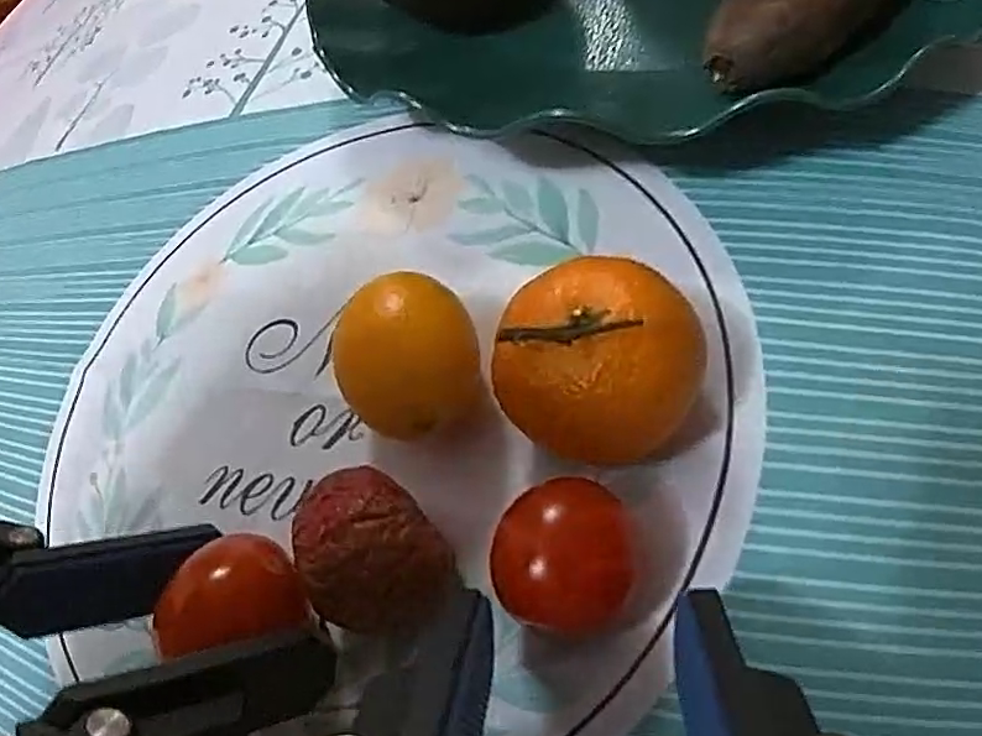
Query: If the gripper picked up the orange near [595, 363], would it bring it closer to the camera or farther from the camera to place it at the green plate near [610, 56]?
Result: Farther.
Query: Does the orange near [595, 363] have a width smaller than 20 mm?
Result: No.
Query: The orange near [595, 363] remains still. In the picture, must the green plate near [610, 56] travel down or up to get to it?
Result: Down.
